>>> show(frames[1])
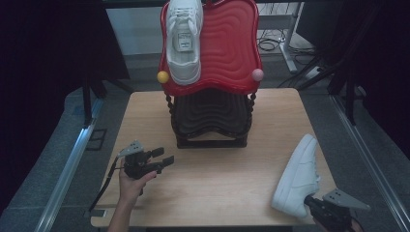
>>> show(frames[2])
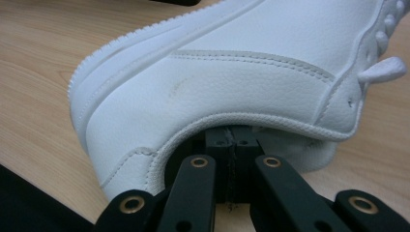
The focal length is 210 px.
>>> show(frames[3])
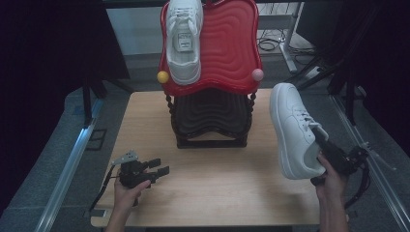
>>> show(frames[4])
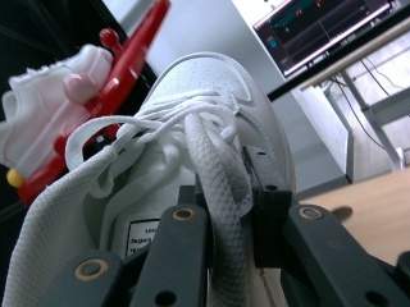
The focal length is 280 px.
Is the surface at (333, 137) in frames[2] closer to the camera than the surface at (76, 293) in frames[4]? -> No
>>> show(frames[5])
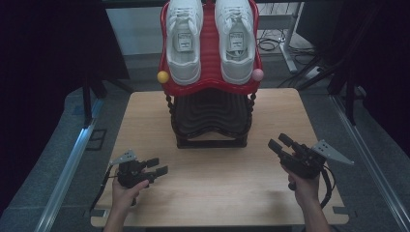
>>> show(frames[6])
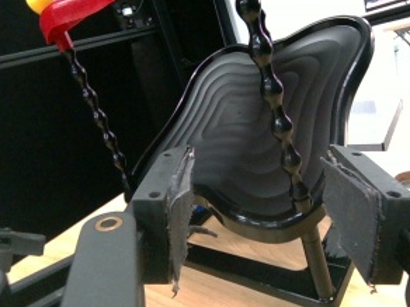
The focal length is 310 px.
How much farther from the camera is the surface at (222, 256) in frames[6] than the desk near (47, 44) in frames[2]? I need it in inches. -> 3.6
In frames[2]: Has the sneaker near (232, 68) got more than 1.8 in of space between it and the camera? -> Yes
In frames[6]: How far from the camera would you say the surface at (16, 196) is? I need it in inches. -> 44.1
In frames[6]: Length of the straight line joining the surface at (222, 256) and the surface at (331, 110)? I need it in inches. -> 8.4
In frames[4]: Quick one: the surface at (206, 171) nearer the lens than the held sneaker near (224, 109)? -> Yes
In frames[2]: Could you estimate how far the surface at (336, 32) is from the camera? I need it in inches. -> 3.5
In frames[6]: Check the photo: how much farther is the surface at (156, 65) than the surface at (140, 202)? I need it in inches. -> 61.2
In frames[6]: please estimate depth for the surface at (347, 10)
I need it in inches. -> 57.2
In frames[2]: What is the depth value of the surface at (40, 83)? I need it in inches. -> 9.0
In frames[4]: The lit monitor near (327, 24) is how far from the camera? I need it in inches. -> 59.1
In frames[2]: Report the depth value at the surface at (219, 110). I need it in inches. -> 3.2
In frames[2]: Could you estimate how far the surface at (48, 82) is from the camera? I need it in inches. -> 9.0
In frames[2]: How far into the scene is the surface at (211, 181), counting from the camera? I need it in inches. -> 2.4
